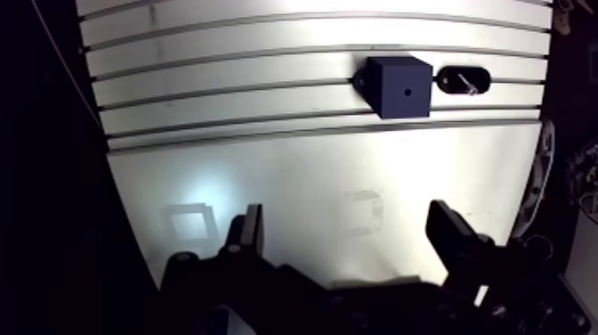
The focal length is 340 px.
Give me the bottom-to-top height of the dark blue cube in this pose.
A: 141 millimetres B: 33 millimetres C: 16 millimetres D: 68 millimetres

D

